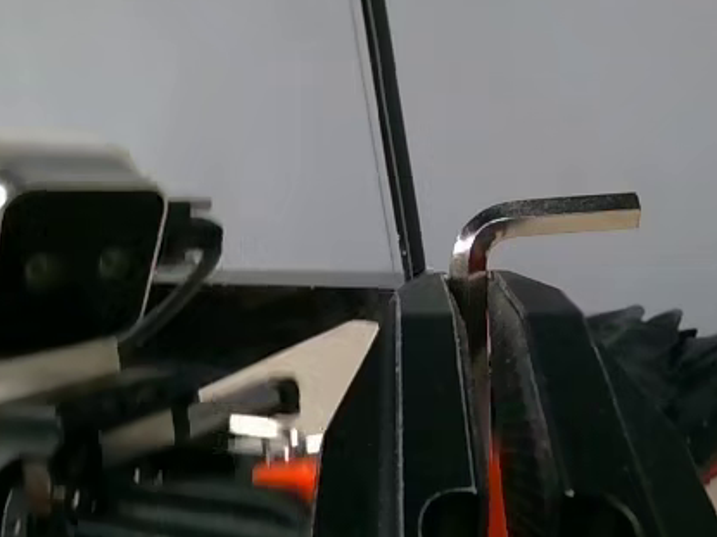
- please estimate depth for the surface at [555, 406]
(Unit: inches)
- about 2.6 in
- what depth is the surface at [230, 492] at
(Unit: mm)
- about 119 mm
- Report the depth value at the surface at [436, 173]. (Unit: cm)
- about 90.5 cm
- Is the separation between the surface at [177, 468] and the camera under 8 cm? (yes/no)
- no
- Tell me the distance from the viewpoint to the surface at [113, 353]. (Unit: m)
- about 0.172 m
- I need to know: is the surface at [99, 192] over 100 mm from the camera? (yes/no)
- yes
